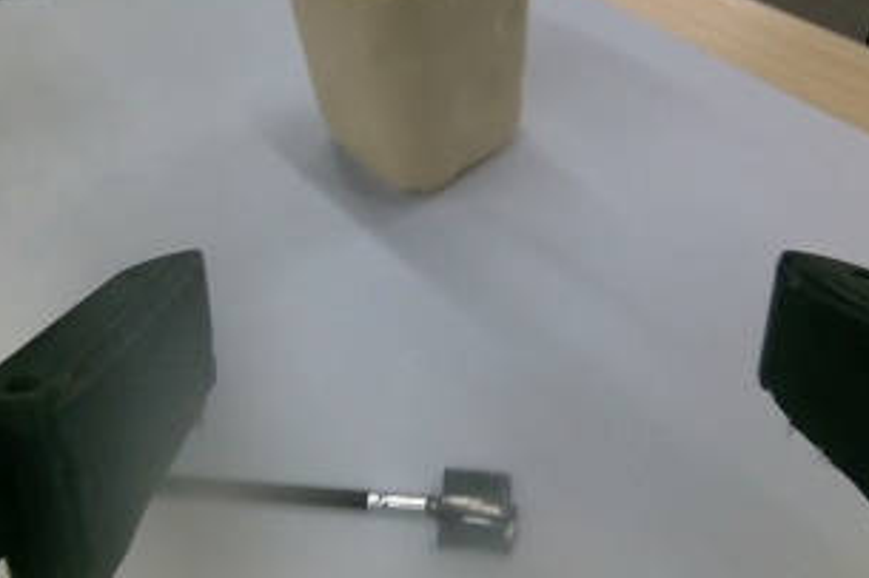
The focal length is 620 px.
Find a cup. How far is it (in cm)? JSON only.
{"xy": [408, 4], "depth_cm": 21.9}
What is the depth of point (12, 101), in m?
0.376
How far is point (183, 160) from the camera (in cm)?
33.0
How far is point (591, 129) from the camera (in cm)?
32.1
